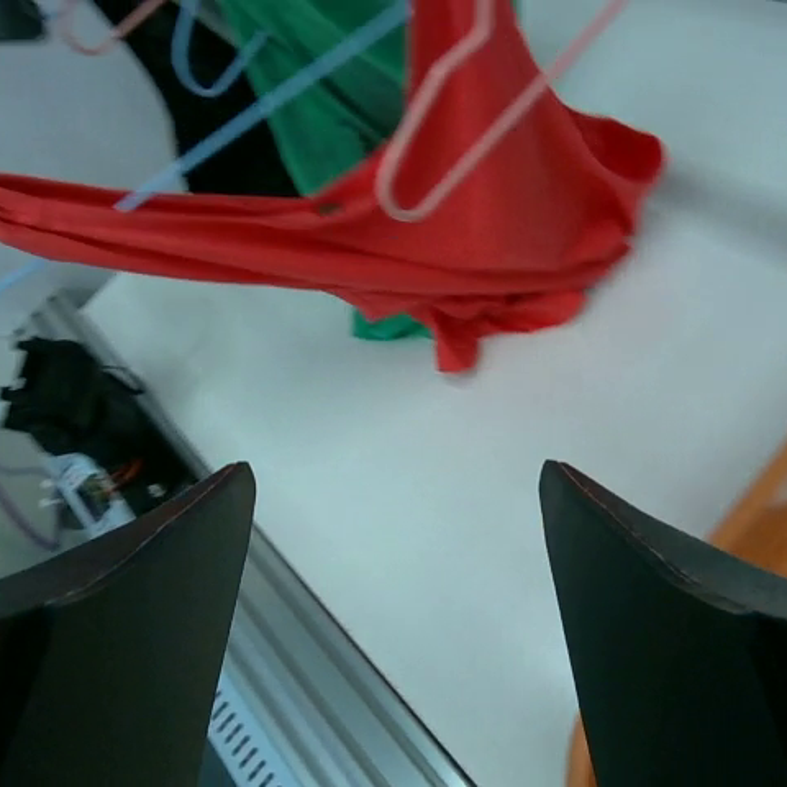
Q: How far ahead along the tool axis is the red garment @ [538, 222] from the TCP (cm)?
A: Around 29.5 centimeters to go.
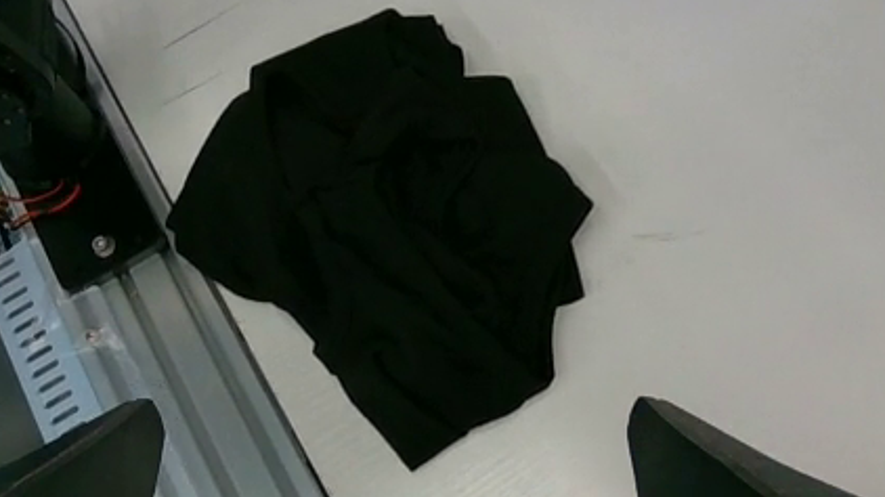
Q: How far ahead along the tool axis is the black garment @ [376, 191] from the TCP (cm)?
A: Around 24.0 centimeters to go.
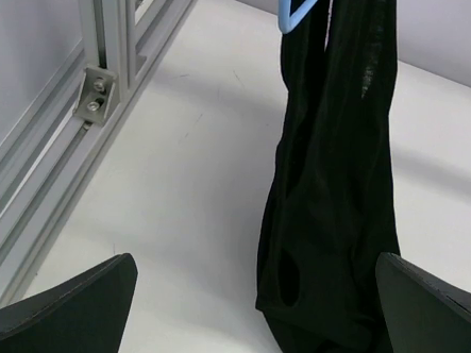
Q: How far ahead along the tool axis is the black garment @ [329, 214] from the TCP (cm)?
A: Around 14.7 centimeters to go.
